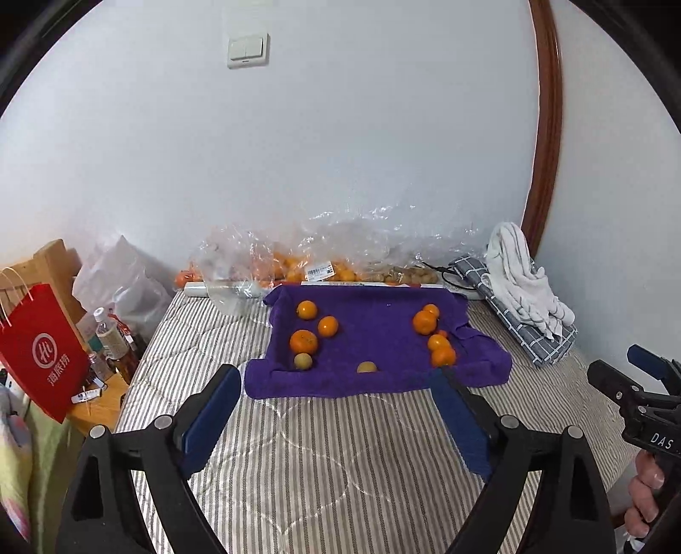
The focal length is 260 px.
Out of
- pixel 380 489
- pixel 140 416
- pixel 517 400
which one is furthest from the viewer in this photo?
pixel 517 400

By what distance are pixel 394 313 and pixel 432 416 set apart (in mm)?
217

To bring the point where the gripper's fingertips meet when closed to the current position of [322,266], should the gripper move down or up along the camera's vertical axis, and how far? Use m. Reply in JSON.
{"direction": "up", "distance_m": 0.096}

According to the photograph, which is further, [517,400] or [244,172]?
[244,172]

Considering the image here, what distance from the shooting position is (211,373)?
1.137 ft

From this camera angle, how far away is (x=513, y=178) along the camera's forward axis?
1.852ft

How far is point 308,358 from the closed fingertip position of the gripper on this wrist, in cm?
23.8

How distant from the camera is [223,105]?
16.01 inches

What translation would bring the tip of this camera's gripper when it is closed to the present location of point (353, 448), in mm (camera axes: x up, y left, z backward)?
(-146, -20, -141)

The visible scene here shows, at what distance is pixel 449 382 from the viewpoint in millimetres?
93

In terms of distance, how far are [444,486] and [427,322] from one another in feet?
0.87

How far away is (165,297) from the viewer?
0.57 meters

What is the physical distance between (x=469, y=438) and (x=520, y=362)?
44.2cm

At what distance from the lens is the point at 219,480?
8.58 inches

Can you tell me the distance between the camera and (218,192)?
514mm

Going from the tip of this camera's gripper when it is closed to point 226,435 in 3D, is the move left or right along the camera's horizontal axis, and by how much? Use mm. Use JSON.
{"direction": "left", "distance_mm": 135}

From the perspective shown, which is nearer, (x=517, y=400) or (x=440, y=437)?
(x=440, y=437)

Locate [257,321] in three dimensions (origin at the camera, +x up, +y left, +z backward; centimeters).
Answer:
(-4.7, 14.1, -45.1)

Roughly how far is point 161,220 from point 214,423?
2.072 ft

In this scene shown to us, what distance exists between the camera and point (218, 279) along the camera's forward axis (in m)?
0.48

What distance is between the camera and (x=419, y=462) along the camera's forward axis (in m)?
0.25

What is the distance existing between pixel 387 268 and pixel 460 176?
314mm

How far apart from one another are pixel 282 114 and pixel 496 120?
21.06 inches

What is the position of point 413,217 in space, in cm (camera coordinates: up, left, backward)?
(16.9, -16.7, -52.9)

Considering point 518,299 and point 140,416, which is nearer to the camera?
point 140,416

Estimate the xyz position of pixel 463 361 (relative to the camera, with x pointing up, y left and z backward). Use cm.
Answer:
(-10.7, -20.8, -38.3)

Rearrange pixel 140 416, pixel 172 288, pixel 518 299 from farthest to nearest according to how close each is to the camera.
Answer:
1. pixel 172 288
2. pixel 518 299
3. pixel 140 416
